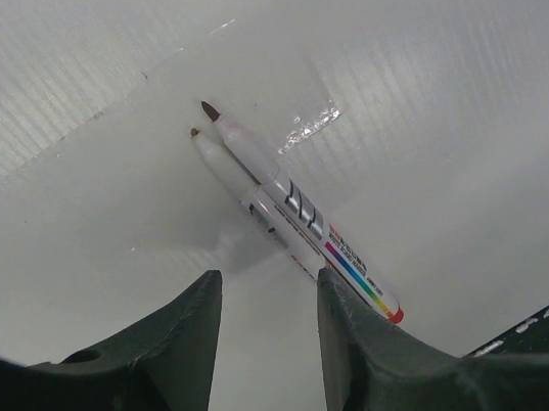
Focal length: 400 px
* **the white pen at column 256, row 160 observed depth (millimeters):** 145
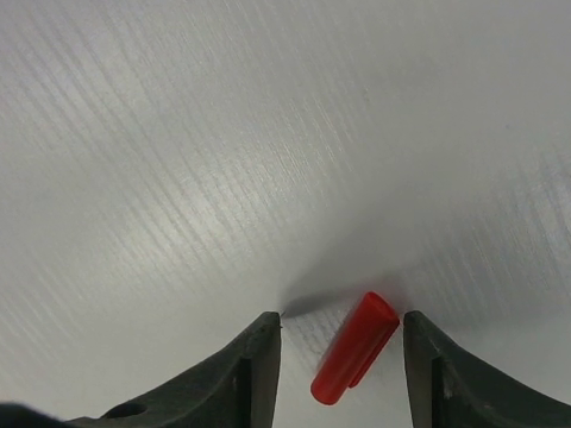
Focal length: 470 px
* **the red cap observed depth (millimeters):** 143
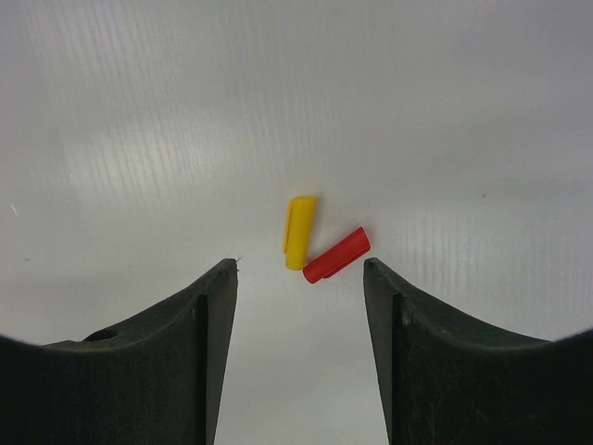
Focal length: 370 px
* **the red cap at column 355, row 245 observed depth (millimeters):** 196
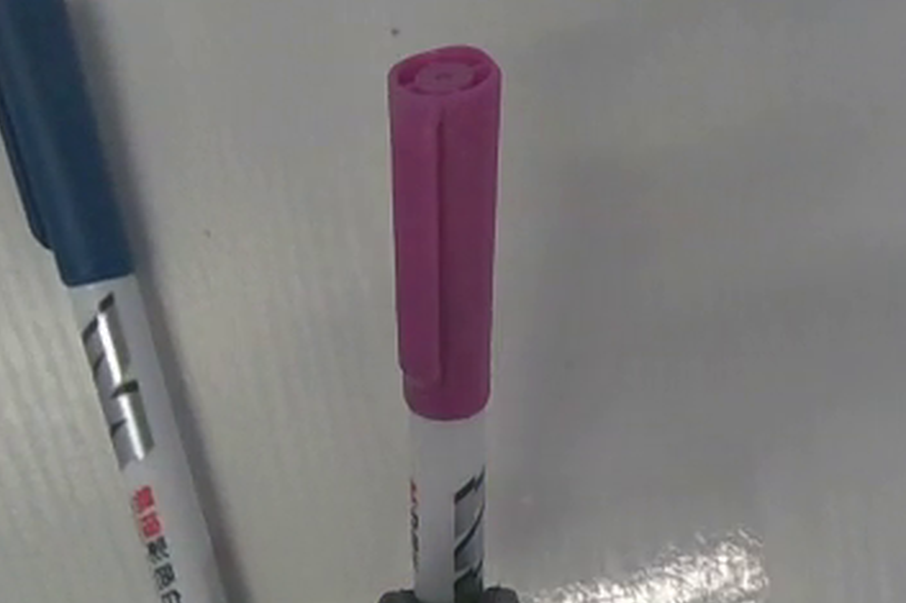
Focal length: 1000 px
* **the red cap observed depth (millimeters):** 102
